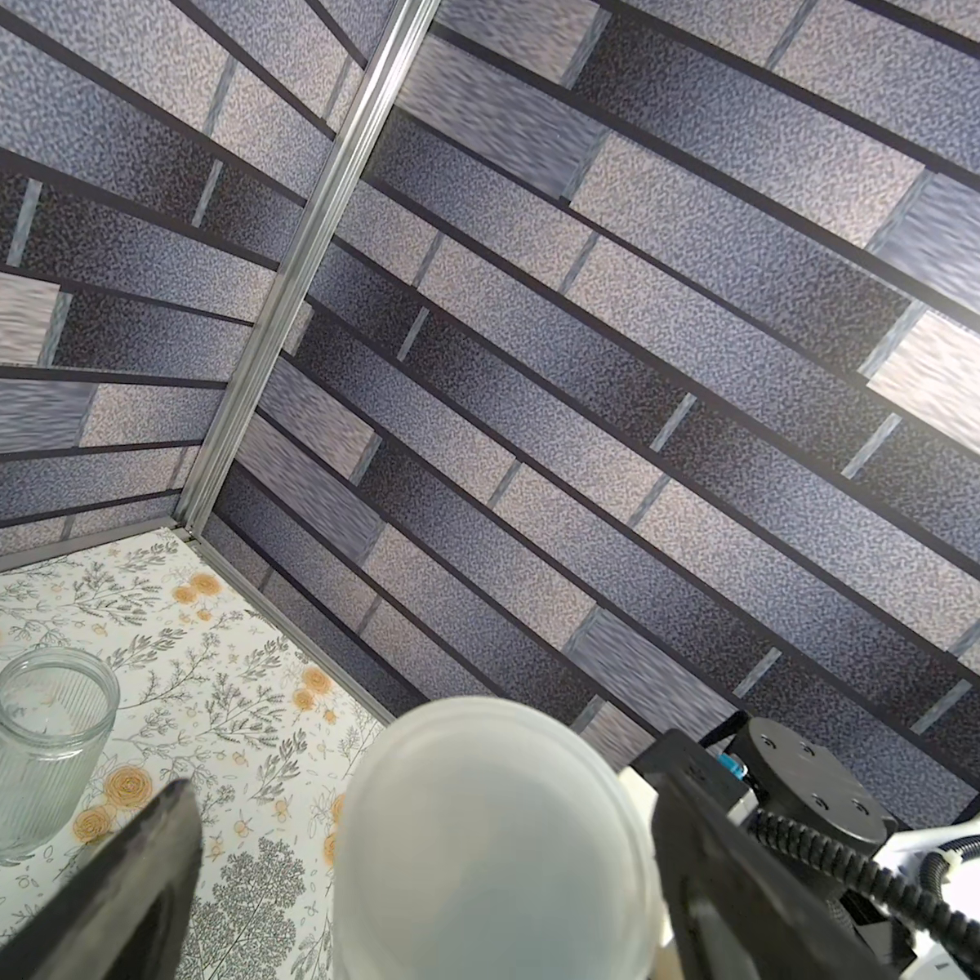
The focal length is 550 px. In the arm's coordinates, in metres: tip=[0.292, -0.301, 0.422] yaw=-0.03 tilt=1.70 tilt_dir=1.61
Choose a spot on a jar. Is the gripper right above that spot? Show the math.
Jar: at (49, 709)
Going straight down, the gripper lands at: (420, 798)
Error right in the image ~ -0.141 m
Error up in the image ~ 0.228 m
Image right, in the arm's axes = (cos(yaw), sin(yaw)) = (cos(-0.03), sin(-0.03)) = (1.000, -0.030)
Image up, in the arm's axes = (-sin(yaw), cos(yaw)) = (0.030, 1.000)
Move = error right * image right + error up * image up = -0.141 * (1.000, -0.030) + 0.228 * (0.030, 1.000) = (-0.134, 0.232) m
New position = tip + move = (0.292, -0.301) + (-0.134, 0.232) = (0.158, -0.069) m
Distance to move = sqrt((-0.134)**2 + 0.232**2) = 0.268 m
Lined up (within 0.02 m)? 0.268 >= 0.02, so no
